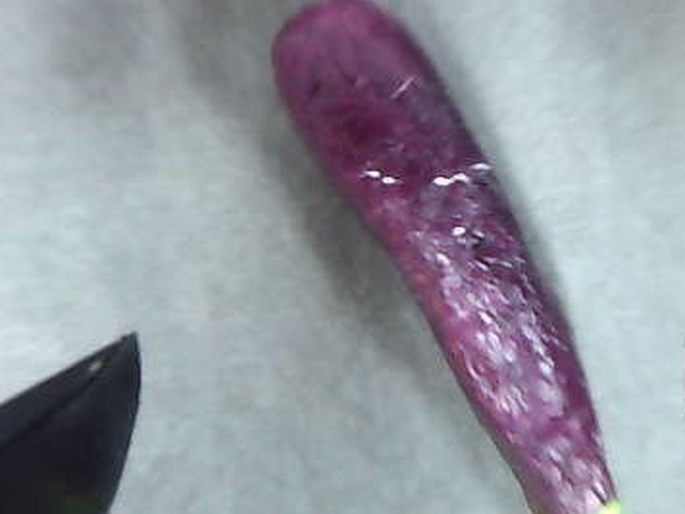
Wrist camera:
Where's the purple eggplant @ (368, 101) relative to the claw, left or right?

Left.

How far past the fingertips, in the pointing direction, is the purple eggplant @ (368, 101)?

8.6 cm.

